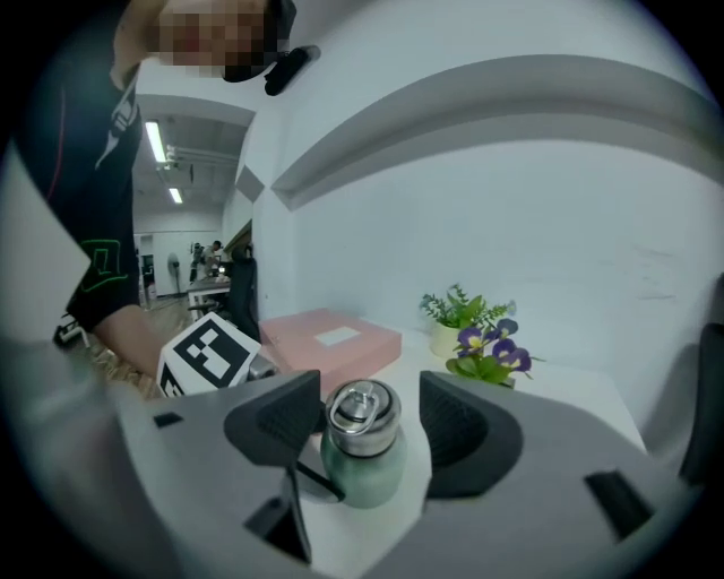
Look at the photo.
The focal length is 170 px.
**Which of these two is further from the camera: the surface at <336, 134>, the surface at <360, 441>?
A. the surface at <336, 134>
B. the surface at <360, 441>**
A. the surface at <336, 134>

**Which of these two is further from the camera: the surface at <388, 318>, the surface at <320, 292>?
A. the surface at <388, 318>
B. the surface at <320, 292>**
B. the surface at <320, 292>

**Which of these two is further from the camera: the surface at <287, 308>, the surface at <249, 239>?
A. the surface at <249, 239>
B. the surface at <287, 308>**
A. the surface at <249, 239>

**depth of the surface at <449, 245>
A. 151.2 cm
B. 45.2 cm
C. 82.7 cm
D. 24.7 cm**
B. 45.2 cm

